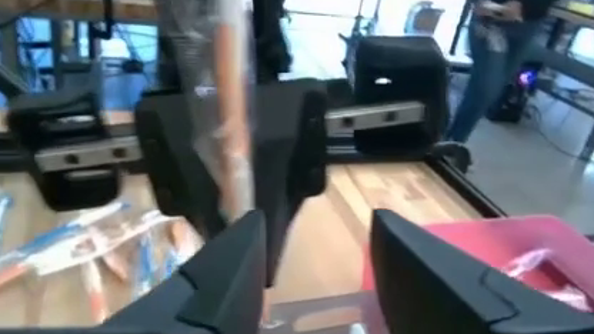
Question: The point at 331,124 and the point at 587,260: which one is nearer to the camera?
(A) the point at 587,260
(B) the point at 331,124
Answer: B

Question: The point at 571,117 and the point at 340,119: which one is nearer to the camera?
(A) the point at 340,119
(B) the point at 571,117
Answer: A

Question: The point at 29,231 and the point at 556,16: which one is nearer to the camera?
(A) the point at 556,16
(B) the point at 29,231
Answer: B

Question: Say the depth of the point at 577,189.
(A) 80.9 cm
(B) 44.5 cm
(C) 267.0 cm
(D) 147.0 cm
Answer: C

Question: Give the 3D distance separating the point at 577,189 and the point at 556,16.
(A) 45.0 cm
(B) 118.3 cm
(C) 73.0 cm
Answer: B

Question: I want to know how far the point at 29,231 is from the point at 331,124.
(A) 70.7 cm
(B) 12.9 cm
(C) 40.2 cm
(D) 22.8 cm
Answer: C

Question: How far apart are the point at 571,117 and the point at 340,119 in real space, point to point?
(A) 196.9 cm
(B) 55.8 cm
(C) 104.9 cm
(D) 369.7 cm
Answer: D

